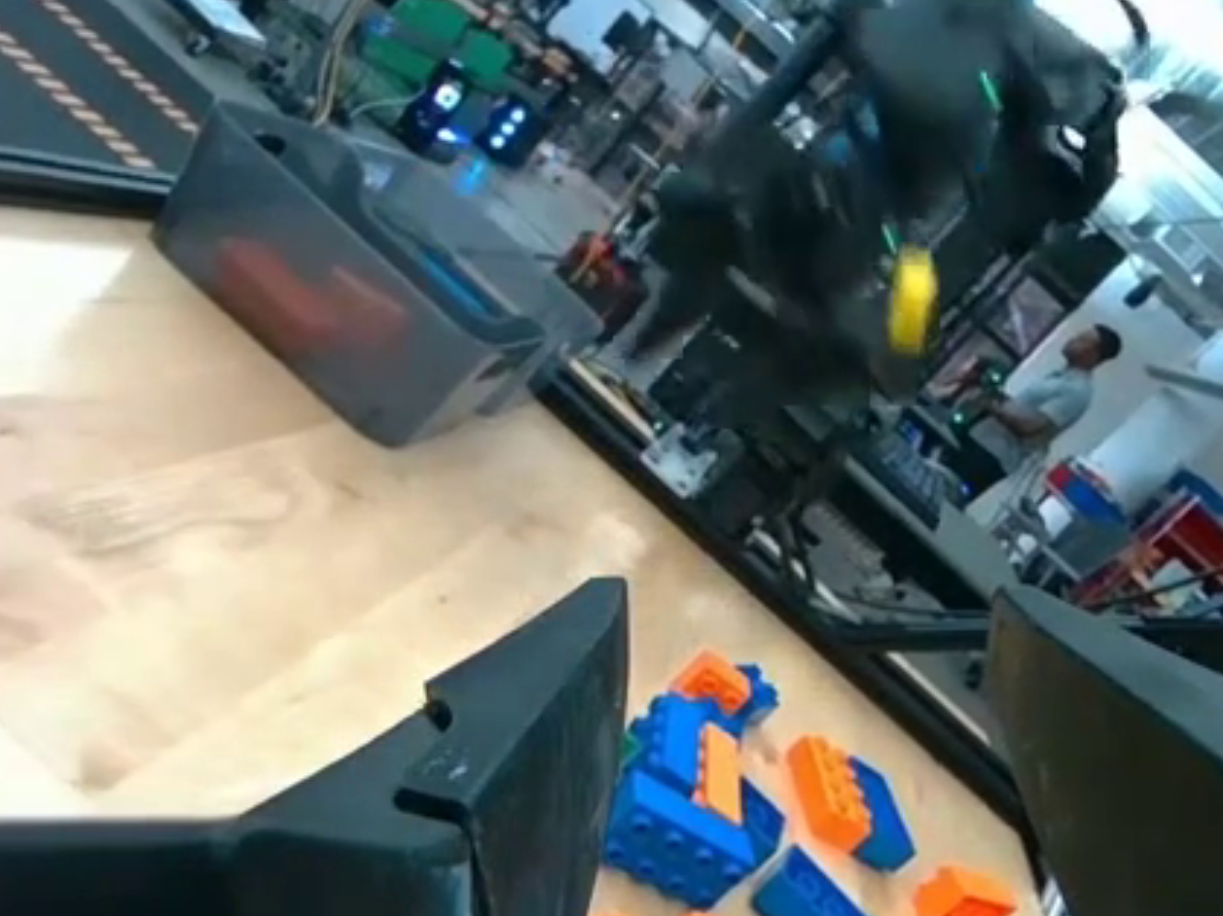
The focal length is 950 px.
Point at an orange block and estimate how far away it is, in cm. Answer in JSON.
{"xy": [839, 818], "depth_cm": 52.3}
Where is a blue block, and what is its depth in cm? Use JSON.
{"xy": [678, 844], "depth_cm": 37.9}
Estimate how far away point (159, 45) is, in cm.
347.2
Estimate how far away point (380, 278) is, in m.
0.493
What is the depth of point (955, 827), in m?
0.692
